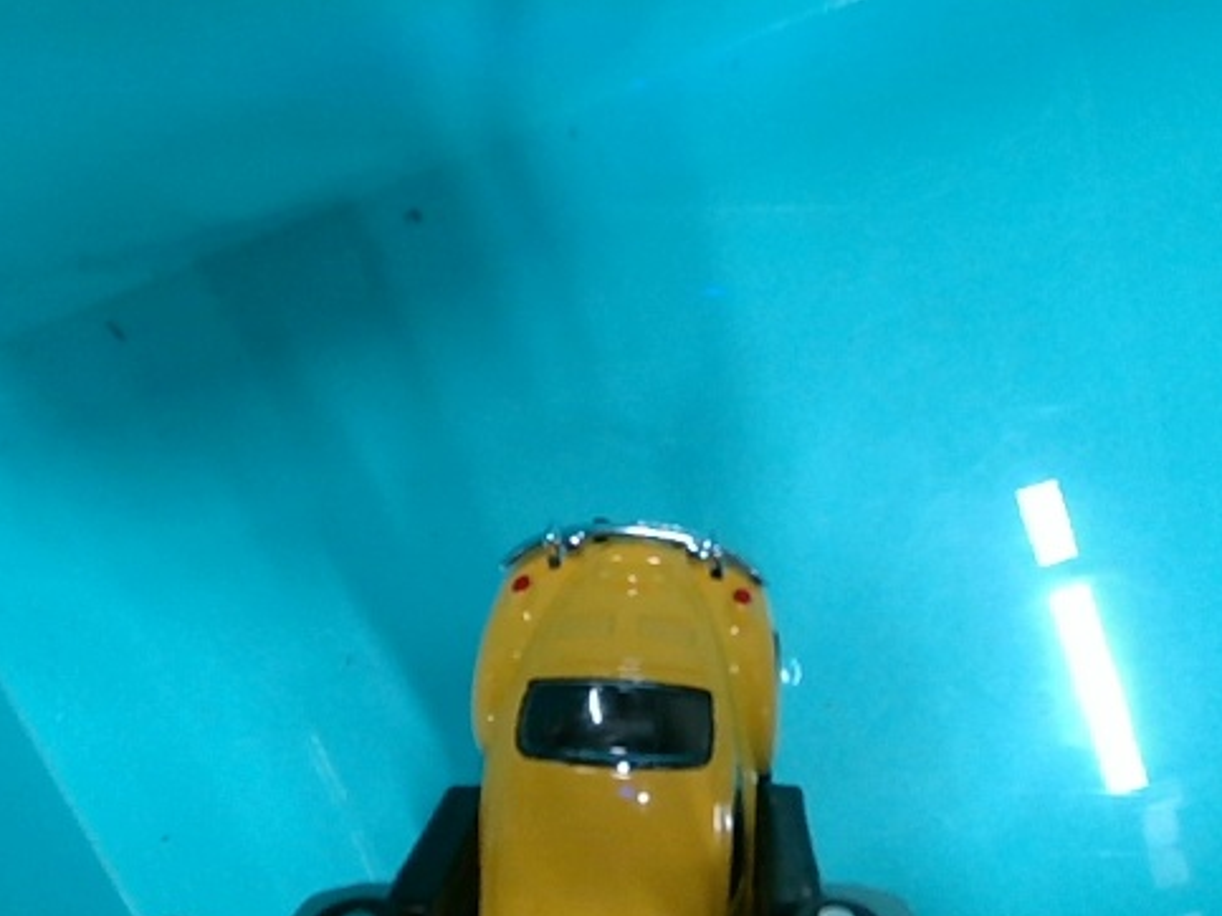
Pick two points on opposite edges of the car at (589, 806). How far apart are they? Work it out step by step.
True size ≈ 3.8 cm
Edge pixels: (482, 805), (753, 808)
Apparent size = √((753 - 482)² + (808 - 805)²) = 271 px
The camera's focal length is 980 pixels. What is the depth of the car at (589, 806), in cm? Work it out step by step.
Distance = focal length × true size / apparent size = 980 × 3.8 / 271 = 13.7 cm
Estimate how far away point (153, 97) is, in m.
0.11
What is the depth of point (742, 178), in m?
0.17
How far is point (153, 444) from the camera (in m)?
0.18
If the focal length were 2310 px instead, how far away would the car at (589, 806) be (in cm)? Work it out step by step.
Distance = focal length × true size / apparent size = 2310 × 3.8 / 271 = 32.4 cm
